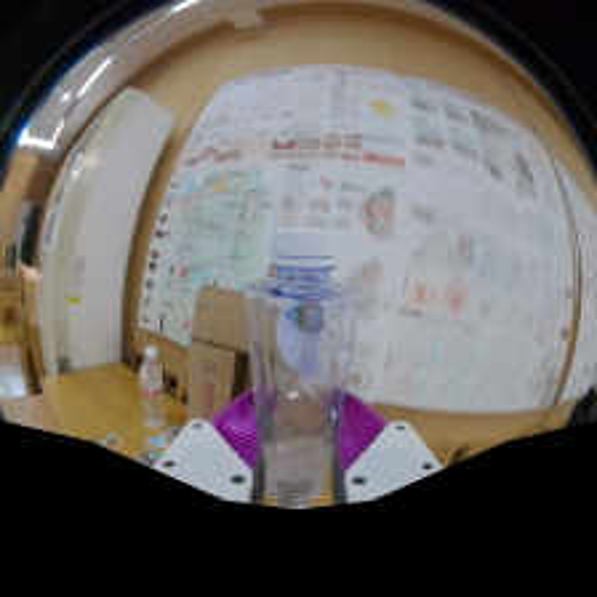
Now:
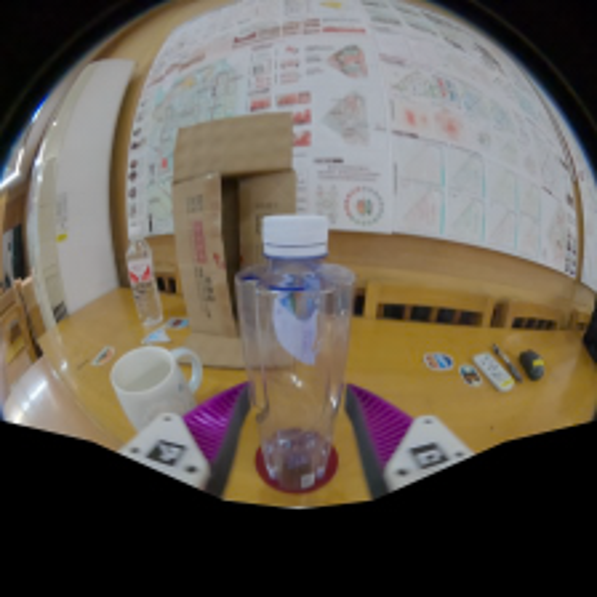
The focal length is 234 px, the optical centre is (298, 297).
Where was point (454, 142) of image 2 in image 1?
[455, 318]
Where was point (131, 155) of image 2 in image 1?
[154, 243]
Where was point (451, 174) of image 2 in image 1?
[442, 351]
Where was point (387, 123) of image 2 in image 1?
[396, 300]
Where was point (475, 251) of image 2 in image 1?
[447, 414]
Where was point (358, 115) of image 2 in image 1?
[370, 288]
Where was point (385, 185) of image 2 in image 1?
[377, 362]
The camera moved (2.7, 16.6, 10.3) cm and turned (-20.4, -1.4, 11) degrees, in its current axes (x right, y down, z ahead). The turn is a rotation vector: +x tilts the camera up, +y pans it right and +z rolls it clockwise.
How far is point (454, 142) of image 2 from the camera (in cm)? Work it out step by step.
In image 1: (455, 318)
Lens distortion: too large to triangulate
Depth: about 34.8 cm
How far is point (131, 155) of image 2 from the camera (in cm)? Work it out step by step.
In image 1: (154, 243)
Lens distortion: too large to triangulate
Depth: about 54.0 cm
